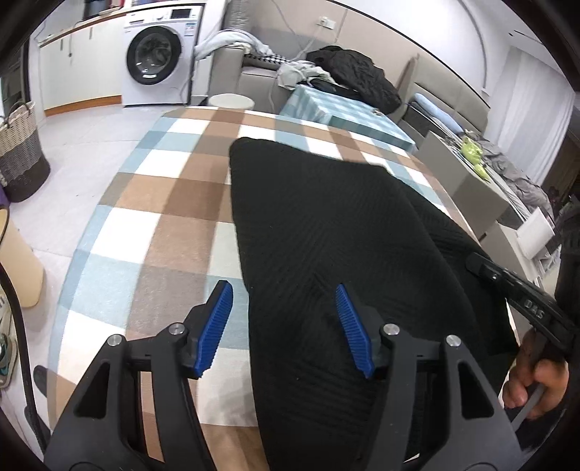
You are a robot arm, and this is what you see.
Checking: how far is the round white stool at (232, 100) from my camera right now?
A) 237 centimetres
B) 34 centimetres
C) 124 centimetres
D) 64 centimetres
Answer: C)
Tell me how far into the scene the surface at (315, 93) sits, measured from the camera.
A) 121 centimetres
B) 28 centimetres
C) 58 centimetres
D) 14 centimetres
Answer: A)
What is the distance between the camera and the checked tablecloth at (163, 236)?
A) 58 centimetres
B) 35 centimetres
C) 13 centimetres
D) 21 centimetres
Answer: D)
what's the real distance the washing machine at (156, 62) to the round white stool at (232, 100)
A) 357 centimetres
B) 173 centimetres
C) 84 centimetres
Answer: C)
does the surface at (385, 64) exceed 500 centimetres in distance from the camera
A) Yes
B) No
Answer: B)
